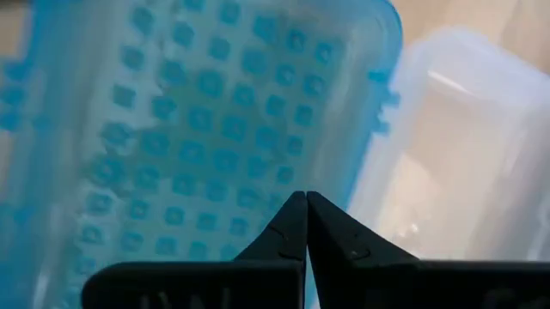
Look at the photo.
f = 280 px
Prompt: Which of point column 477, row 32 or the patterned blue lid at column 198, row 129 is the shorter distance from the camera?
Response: patterned blue lid at column 198, row 129

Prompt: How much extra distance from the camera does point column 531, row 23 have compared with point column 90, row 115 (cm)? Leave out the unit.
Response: 5.5

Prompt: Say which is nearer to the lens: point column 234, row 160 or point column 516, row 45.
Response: point column 234, row 160

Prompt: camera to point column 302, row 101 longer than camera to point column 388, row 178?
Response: No

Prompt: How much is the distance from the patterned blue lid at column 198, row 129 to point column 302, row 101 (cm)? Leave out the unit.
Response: 5.6

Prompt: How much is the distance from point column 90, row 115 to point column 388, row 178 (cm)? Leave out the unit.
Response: 16.6

